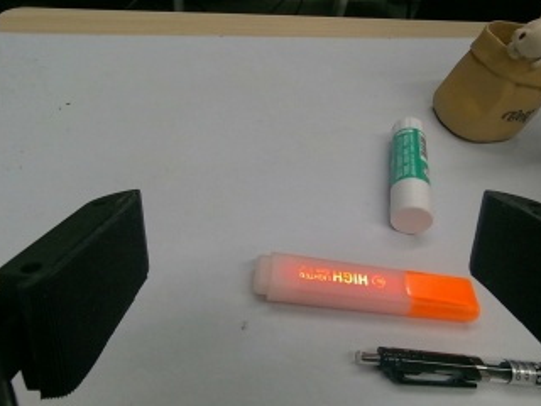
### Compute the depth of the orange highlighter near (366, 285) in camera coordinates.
Around 189 millimetres

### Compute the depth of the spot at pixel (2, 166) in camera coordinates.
Around 217 millimetres

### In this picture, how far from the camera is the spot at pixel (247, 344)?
Around 174 millimetres

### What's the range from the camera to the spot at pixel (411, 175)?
Around 235 millimetres

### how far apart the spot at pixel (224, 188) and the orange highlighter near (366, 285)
Around 105 millimetres

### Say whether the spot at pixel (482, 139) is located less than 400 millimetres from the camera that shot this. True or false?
True

